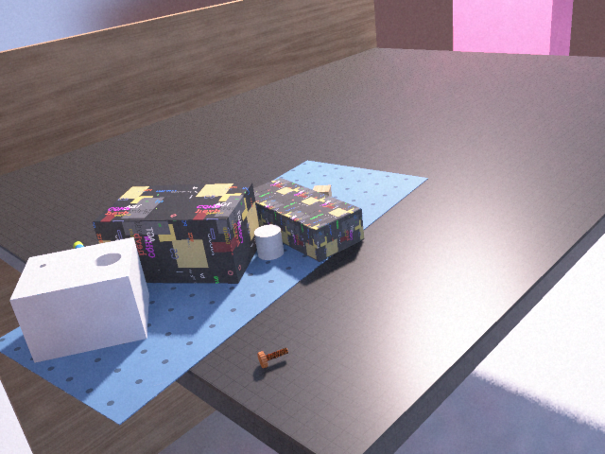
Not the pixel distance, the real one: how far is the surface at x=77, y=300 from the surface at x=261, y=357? 183 millimetres
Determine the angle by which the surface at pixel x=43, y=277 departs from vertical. 90 degrees
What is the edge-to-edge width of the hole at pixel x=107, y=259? 27 millimetres
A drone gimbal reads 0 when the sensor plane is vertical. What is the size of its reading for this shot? 26 degrees
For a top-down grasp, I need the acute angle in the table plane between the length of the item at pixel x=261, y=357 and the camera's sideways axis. 24 degrees
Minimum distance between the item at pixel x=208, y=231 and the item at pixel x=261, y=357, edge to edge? 140 millimetres
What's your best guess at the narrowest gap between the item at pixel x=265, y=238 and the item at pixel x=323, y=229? 9 millimetres
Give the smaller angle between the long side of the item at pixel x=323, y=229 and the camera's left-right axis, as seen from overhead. 52 degrees
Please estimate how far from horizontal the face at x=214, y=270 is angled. 90 degrees
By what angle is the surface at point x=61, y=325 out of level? 90 degrees
